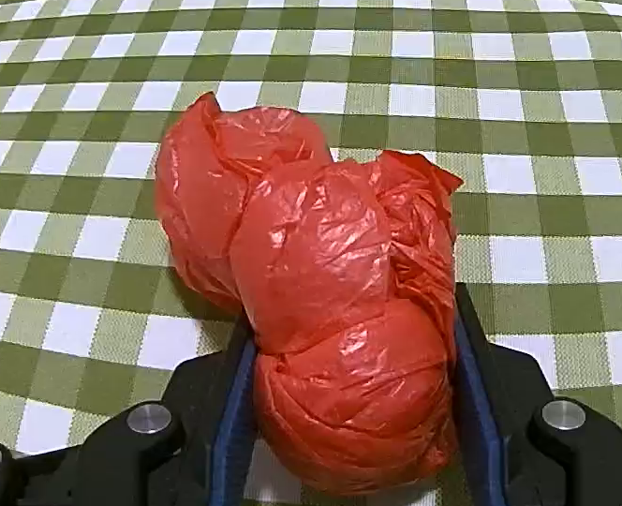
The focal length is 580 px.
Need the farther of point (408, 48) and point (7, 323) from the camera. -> Point (408, 48)
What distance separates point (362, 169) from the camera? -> ~0.109 meters
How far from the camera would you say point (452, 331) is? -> ~0.097 meters
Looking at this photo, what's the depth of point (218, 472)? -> ~0.073 meters
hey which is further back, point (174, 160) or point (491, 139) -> Point (491, 139)
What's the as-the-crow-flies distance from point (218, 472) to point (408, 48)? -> ~0.160 meters
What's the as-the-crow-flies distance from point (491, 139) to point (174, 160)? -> ~0.095 meters
